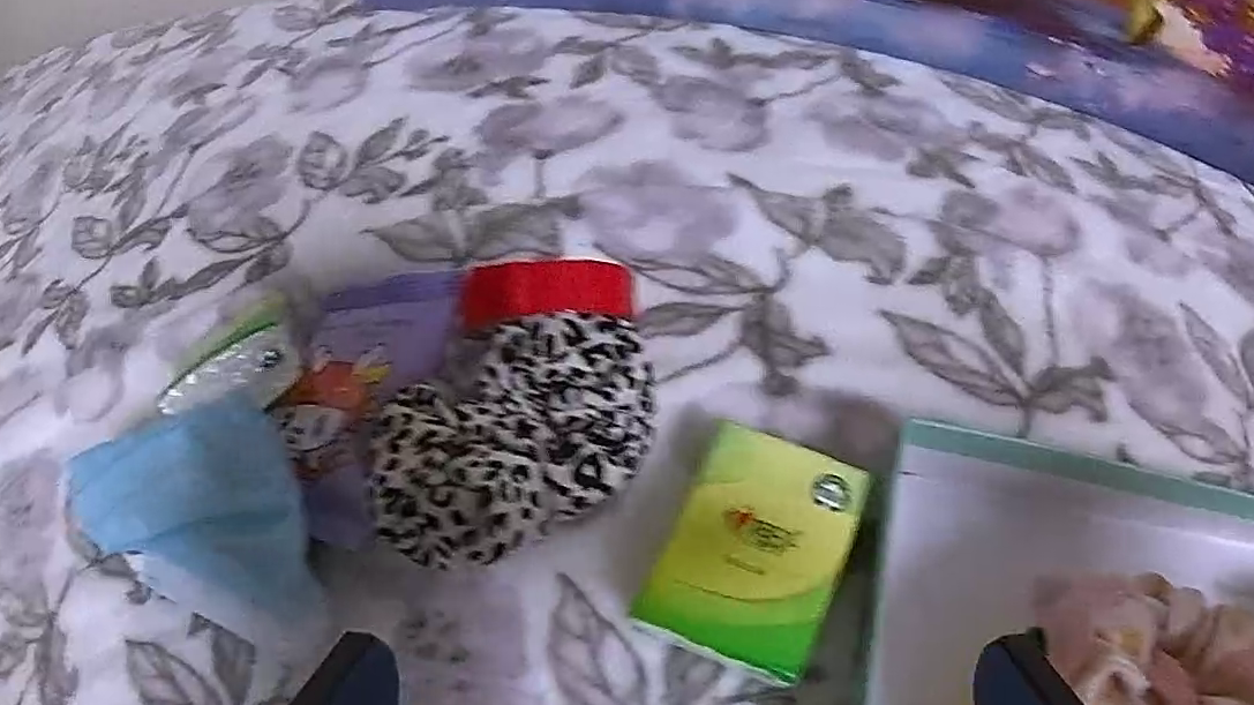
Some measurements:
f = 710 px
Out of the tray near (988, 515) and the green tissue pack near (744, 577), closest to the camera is the green tissue pack.
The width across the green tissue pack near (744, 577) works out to 4.6 centimeters.
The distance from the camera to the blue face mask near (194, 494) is 15.7 centimeters.
